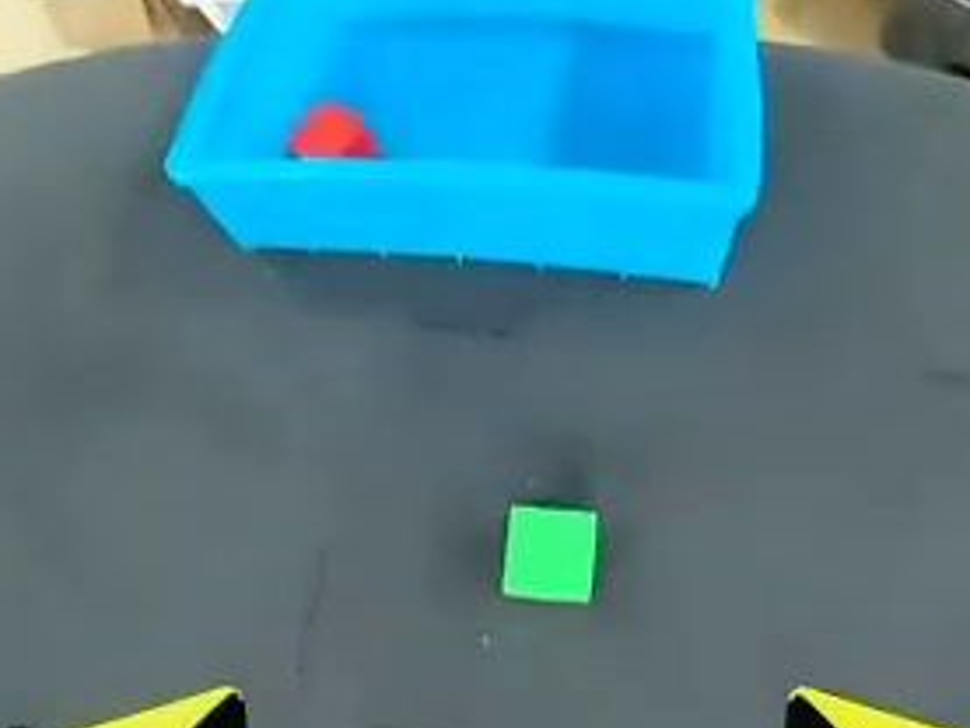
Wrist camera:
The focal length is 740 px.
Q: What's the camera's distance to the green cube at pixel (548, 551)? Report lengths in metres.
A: ~0.240 metres
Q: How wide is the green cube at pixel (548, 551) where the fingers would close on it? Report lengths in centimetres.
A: ~3.2 centimetres
